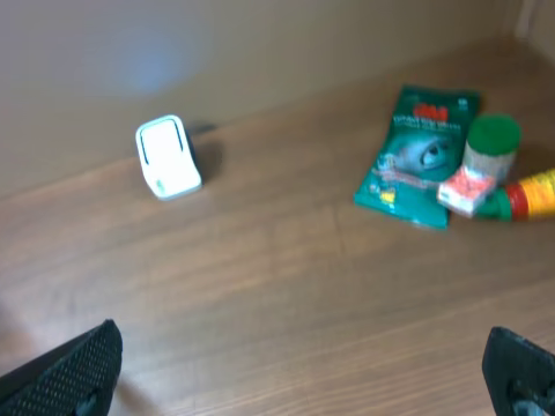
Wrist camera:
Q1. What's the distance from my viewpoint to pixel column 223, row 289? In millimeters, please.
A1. 560 mm

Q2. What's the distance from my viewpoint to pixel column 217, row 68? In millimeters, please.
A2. 702 mm

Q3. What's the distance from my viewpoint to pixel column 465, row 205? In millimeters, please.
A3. 496 mm

